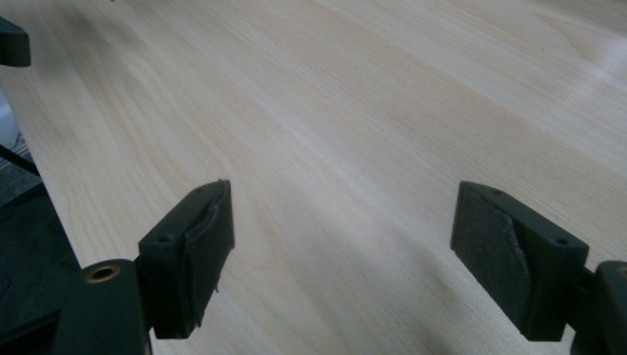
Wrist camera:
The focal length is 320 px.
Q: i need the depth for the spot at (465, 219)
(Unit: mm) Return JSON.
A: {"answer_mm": 90}
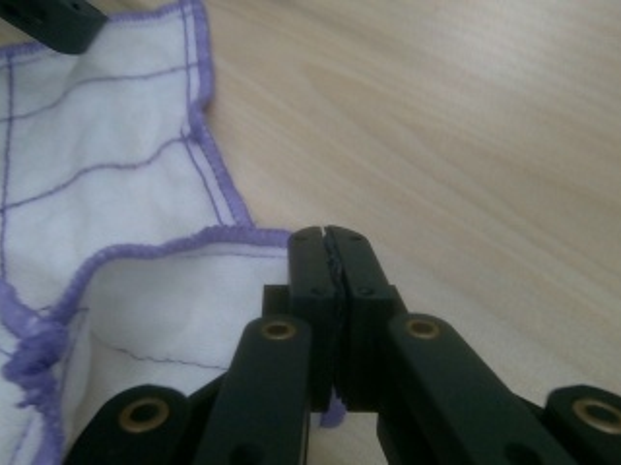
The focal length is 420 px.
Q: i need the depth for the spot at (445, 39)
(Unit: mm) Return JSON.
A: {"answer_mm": 195}
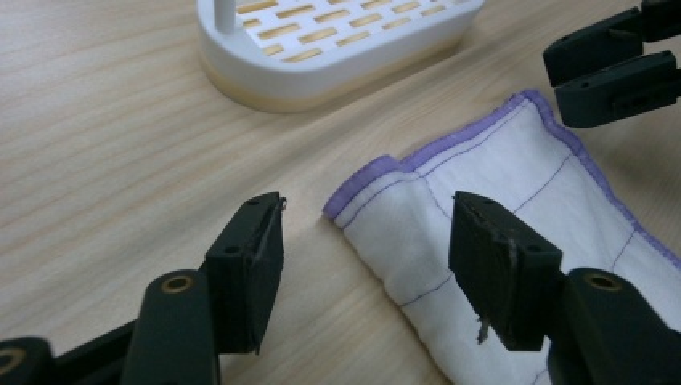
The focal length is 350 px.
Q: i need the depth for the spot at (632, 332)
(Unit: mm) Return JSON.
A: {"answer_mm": 53}
